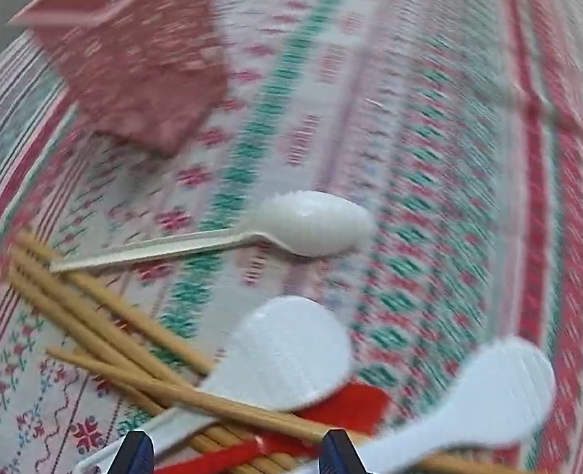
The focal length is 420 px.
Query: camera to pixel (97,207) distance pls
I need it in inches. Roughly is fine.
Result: 9in
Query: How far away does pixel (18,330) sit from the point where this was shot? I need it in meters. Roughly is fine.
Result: 0.19m
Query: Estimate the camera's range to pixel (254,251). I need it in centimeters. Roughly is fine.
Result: 20cm
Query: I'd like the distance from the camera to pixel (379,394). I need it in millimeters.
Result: 164mm
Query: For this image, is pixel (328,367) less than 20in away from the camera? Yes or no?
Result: yes
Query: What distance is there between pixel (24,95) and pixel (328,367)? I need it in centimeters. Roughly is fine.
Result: 31cm
